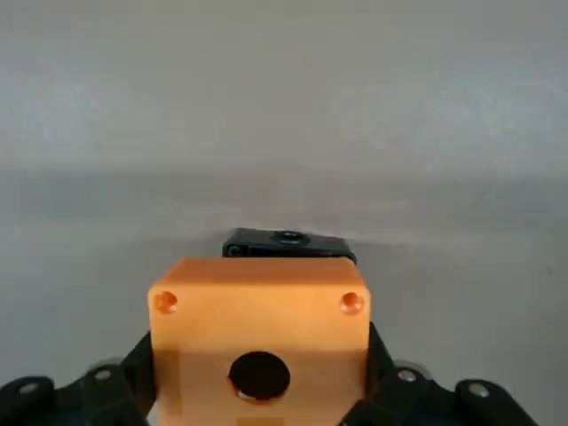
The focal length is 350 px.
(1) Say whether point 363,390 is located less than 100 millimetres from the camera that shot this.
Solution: no
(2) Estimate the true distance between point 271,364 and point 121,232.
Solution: 137 millimetres
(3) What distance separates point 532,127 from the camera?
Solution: 197 millimetres
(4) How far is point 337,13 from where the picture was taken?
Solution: 187 millimetres
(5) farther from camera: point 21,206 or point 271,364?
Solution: point 21,206
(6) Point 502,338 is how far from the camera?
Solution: 220 millimetres
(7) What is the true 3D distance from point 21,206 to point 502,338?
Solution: 312 millimetres
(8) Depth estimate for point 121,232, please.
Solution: 210 millimetres
